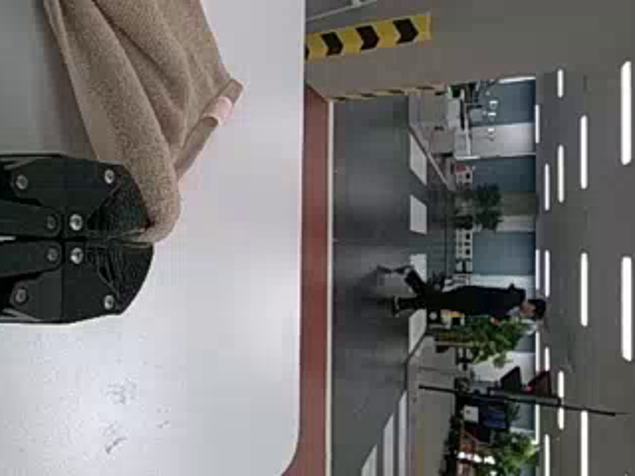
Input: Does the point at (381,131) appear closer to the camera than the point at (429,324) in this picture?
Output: Yep.
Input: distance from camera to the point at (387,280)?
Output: 5.09m.
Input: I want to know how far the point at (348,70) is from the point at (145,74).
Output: 2.39m.
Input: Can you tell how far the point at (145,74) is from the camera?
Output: 0.30m.
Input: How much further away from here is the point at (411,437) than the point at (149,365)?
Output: 6.01m.
